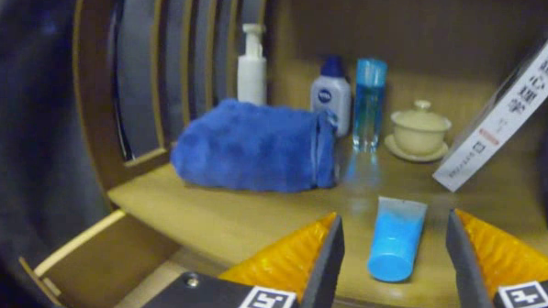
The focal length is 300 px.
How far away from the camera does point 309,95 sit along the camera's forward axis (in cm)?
49.5

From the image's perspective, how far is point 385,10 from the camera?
0.372 metres

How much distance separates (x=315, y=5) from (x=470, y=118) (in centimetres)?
32.6

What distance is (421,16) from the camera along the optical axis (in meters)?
0.349

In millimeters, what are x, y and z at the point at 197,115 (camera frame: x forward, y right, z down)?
(401, -106, -54)

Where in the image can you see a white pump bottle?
[251,68]

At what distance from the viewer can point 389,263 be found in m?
0.172

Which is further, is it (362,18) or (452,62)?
(362,18)

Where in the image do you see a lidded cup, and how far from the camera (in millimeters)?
[419, 129], 325 millimeters

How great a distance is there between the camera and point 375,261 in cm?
17.6

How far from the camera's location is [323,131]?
0.312m

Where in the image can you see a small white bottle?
(332, 98)

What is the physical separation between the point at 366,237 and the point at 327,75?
274 millimetres

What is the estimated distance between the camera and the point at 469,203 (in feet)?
0.859

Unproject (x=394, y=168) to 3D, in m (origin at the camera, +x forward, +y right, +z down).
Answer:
(0.348, 0.145, 0.022)

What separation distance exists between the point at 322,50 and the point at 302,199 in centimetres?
28.6

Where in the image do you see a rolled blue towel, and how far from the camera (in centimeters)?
(256, 146), 29.4 centimeters

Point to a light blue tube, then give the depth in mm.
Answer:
(397,239), 184 mm

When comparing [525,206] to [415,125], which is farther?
[415,125]

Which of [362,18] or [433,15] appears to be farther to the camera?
[362,18]

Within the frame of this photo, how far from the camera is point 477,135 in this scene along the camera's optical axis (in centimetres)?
24.2

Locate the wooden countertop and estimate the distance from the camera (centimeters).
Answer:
(233,219), 27.4 centimeters

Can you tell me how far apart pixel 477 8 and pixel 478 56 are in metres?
0.084
